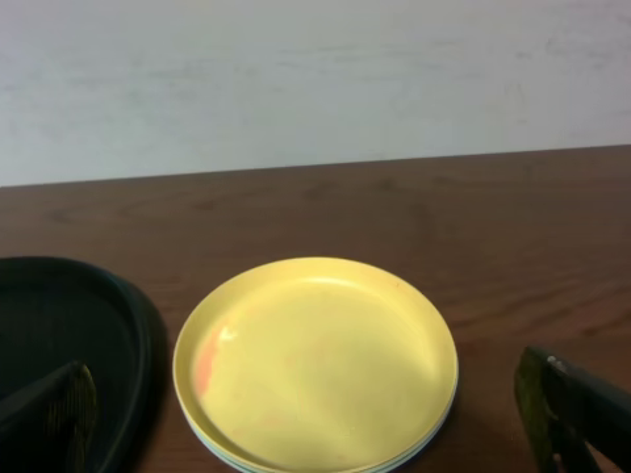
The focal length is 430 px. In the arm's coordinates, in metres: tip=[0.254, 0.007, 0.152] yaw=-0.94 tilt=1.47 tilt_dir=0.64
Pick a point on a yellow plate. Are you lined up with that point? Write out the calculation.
Yellow plate: at (316, 361)
Where the gripper would land, going straight down: below the image
Gap right in the image ≈ 0.005 m
Gap up in the image ≈ 0.149 m
Image right, in the arm's axes = (cos(yaw), sin(yaw)) = (cos(-0.94), sin(-0.94)) = (0.590, -0.808)
Image up, in the arm's axes = (-sin(yaw), cos(yaw)) = (0.808, 0.590)
Move = gap right · image right + gap up · image up = 0.005 · (0.590, -0.808) + 0.149 · (0.808, 0.590) = (0.123, 0.084) m
New position = tip + move = (0.254, 0.007) + (0.123, 0.084) = (0.377, 0.091) m
Length of the move = √(0.123² + 0.084²) = 0.149 m
Lined up (within 0.02 m)? 0.149 ≥ 0.02, so no
